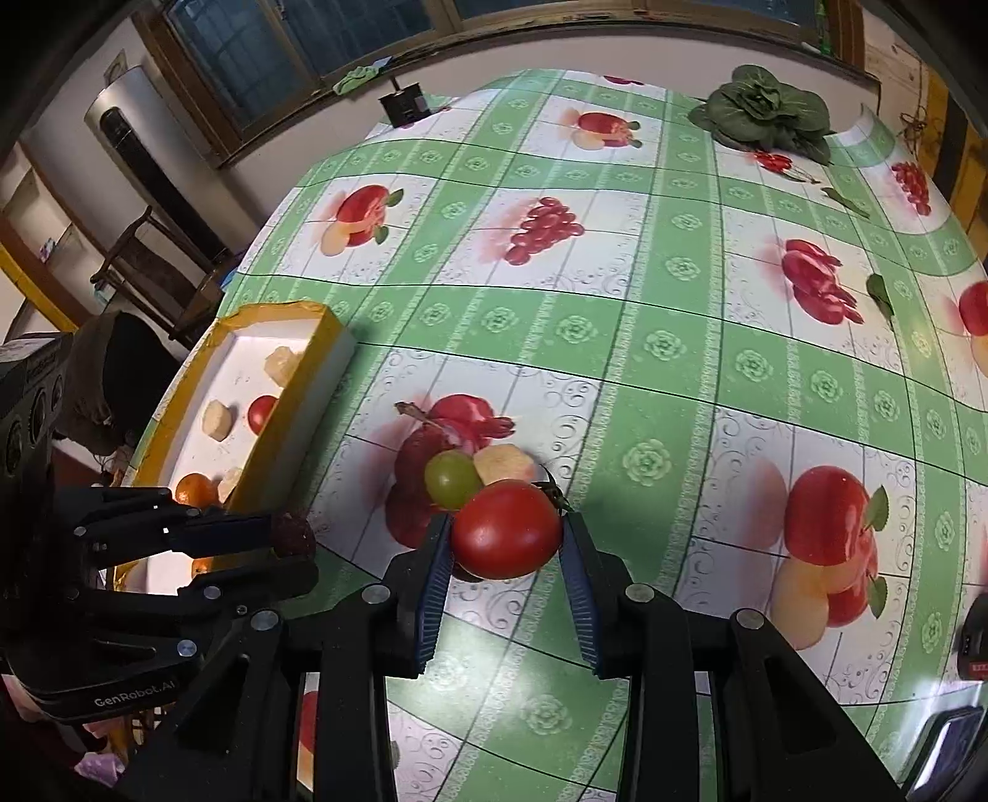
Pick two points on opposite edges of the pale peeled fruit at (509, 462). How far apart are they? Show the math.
True size ≈ 2.7 cm
Edges: (474, 465), (534, 461)
Apparent size = √((534 − 474)² + (465 − 461)²) = 60 px
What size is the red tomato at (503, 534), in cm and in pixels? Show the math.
True size ≈ 3.3 cm
Edges: (465, 569), (546, 496)
Apparent size = √((546 − 465)² + (569 − 496)²) = 109 px
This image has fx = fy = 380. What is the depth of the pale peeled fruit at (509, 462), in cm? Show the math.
Distance = focal length × true size / apparent size = 380 × 2.7 / 60 = 17.1 cm
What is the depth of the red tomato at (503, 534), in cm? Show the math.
Distance = focal length × true size / apparent size = 380 × 3.3 / 109 = 11.5 cm
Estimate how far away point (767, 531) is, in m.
0.138
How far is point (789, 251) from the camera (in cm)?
19.8
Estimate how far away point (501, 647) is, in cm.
14.8
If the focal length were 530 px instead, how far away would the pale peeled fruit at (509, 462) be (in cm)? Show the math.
Distance = focal length × true size / apparent size = 530 × 2.7 / 60 = 23.9 cm
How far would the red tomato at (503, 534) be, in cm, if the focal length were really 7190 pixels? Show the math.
Distance = focal length × true size / apparent size = 7190 × 3.3 / 109 = 217.7 cm
